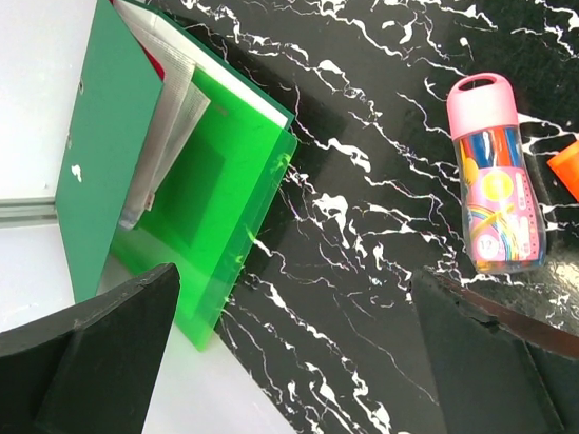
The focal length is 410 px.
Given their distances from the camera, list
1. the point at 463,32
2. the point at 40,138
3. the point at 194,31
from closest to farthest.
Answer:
the point at 463,32 < the point at 194,31 < the point at 40,138

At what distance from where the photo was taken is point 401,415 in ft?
1.179

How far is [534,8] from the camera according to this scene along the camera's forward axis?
0.273 m

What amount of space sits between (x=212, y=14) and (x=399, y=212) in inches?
12.86

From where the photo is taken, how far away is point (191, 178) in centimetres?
51.9

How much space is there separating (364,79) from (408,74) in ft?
0.137

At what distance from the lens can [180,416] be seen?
1.495 ft

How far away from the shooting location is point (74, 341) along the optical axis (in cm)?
8.3

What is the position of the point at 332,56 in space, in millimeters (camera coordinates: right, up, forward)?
(40, 149, 381)

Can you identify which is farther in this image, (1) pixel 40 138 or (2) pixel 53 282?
(1) pixel 40 138

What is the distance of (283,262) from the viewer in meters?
0.439

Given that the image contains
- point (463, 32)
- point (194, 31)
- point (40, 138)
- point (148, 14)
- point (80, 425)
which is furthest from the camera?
point (40, 138)

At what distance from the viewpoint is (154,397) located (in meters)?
0.462

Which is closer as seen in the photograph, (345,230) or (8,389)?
(8,389)

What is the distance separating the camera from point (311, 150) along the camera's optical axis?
0.404 m

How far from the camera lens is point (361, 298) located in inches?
14.92

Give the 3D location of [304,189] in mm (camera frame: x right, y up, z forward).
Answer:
(15, 28, 413)

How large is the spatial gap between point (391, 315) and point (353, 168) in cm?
13.6

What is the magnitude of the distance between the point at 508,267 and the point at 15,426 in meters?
0.264

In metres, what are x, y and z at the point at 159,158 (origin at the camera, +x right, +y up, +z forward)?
(-0.165, 0.074, 0.528)

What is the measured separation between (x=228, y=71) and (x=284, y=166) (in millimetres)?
134

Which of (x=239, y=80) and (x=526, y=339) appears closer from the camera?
(x=526, y=339)

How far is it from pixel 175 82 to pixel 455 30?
312 millimetres
